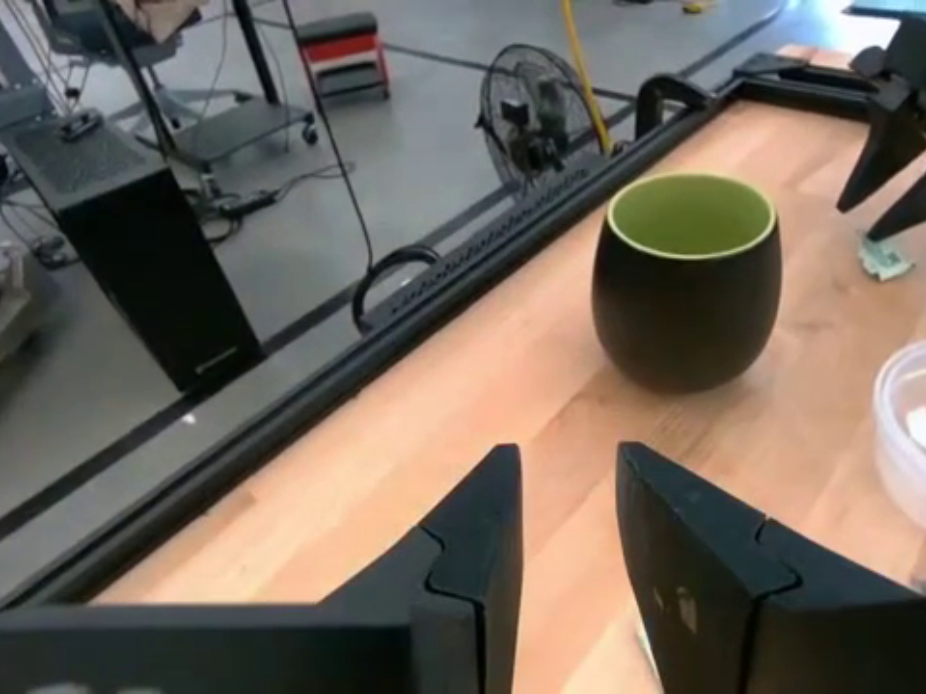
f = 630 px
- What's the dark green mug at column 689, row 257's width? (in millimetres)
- 96 mm
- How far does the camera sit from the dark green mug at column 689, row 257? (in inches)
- 11.7 in
